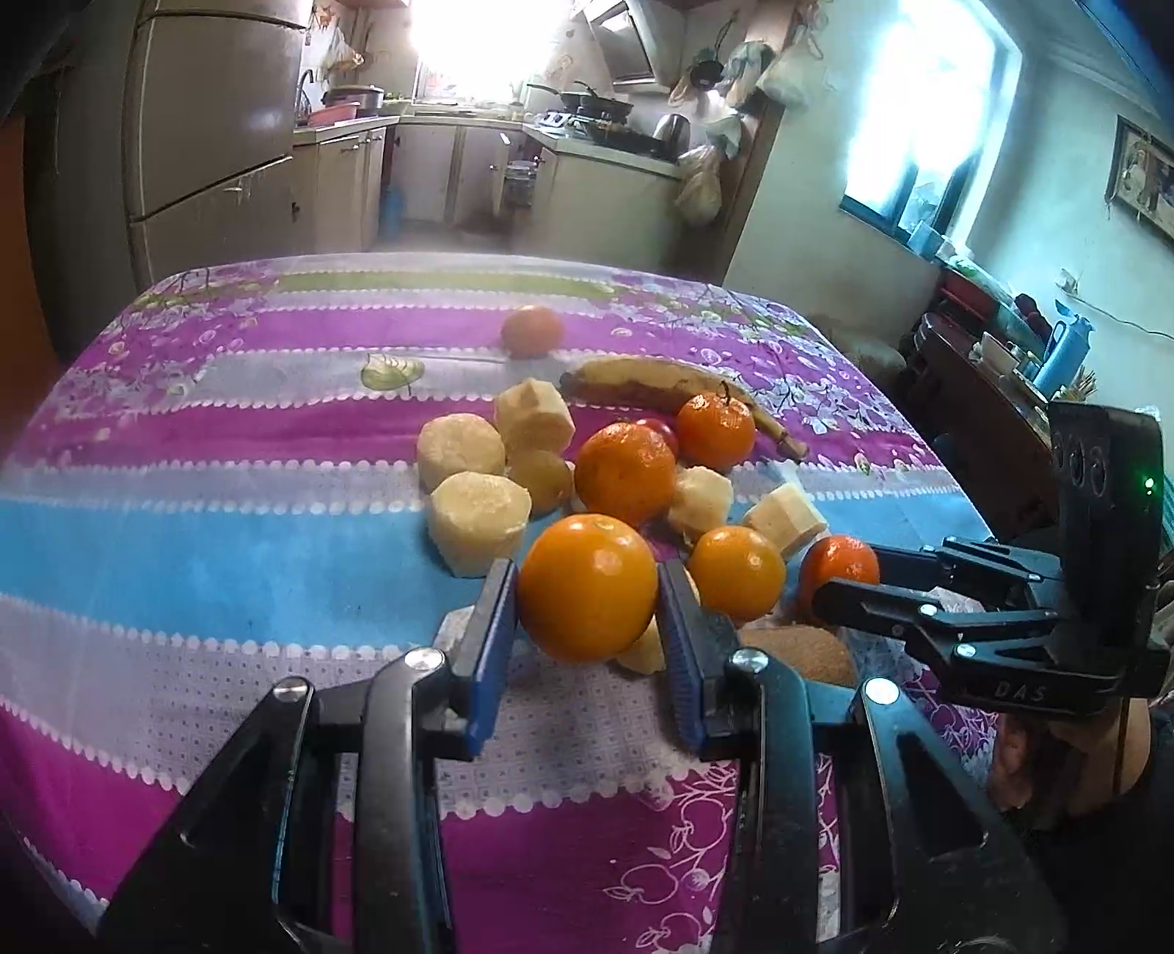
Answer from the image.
Along the image's vertical axis, the round yellow-orange fruit near x=588, y=571 is displaced from the banana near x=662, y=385 in this direction: down.
Horizontal move in the image needed to bring the pale peeled fruit slice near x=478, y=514 to the banana: right.
Pushing the banana to the round yellow-orange fruit near x=588, y=571 moves it, in depth from the camera, closer
Pushing the pale peeled fruit slice to the round yellow-orange fruit near x=588, y=571 moves it, in depth from the camera, closer
